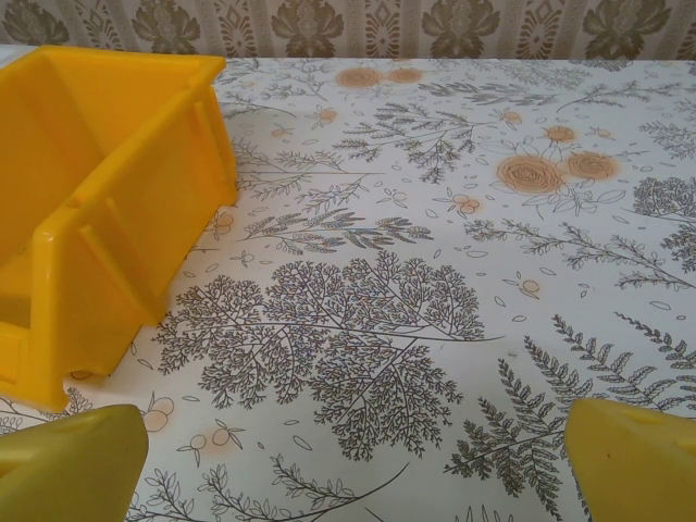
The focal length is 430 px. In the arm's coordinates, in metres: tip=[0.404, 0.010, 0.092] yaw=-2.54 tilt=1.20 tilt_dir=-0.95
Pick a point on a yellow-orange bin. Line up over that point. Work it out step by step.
Yellow-orange bin: pixel (99, 196)
Where the gripper would land: (367, 513)
Error right in the image ~ -0.093 m
Error up in the image ~ 0.088 m
Image right, in the arm's axes = (cos(yaw), sin(yaw)) = (cos(-2.54), sin(-2.54)) = (-0.824, -0.566)
Image up, in the arm's axes = (-sin(yaw), cos(yaw)) = (0.566, -0.824)
Move = error right * image right + error up * image up = -0.093 * (-0.824, -0.566) + 0.088 * (0.566, -0.824) = (0.126, -0.020) m
Goal = tip + move = (0.404, 0.010) + (0.126, -0.020) = (0.530, -0.010) m
Length of the move = sqrt(0.126**2 + (-0.020)**2) = 0.128 m
Lined up before moving (within 0.02 m)? 0.128 >= 0.02, so no
